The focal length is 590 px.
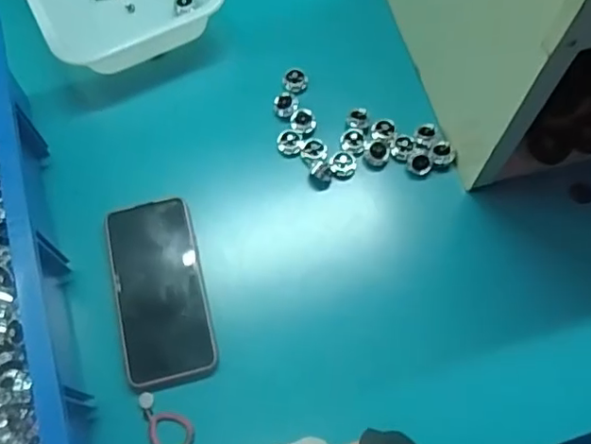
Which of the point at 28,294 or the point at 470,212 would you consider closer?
the point at 28,294

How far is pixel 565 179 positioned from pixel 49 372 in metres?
0.50

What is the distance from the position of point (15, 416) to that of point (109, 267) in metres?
0.16

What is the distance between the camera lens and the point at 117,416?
50.4cm

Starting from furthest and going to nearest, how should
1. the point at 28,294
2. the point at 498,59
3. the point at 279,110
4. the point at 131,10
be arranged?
the point at 131,10 > the point at 279,110 > the point at 498,59 > the point at 28,294

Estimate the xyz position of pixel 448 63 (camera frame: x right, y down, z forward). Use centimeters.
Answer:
(15.6, -16.1, 59.5)

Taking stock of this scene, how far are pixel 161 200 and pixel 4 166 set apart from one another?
0.499ft

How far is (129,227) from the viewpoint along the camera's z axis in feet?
1.86

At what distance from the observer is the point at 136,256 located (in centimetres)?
55.2

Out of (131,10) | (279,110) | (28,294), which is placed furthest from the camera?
(131,10)

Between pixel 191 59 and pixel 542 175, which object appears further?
pixel 191 59

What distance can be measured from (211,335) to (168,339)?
3.7 centimetres

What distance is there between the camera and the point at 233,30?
0.68 metres

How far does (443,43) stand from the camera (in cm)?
59.5

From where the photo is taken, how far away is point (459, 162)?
0.60 meters

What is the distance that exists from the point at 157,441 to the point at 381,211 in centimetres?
29.8

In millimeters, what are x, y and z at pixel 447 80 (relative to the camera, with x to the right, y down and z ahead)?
(156, -144, 599)

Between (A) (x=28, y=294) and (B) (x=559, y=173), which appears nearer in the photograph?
(A) (x=28, y=294)

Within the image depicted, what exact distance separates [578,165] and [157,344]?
1.460ft

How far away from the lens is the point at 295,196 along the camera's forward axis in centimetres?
60.3

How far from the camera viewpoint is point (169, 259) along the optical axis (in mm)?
548

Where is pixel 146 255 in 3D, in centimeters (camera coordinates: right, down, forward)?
(-14.0, 3.2, 55.2)

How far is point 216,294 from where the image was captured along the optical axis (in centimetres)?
54.8
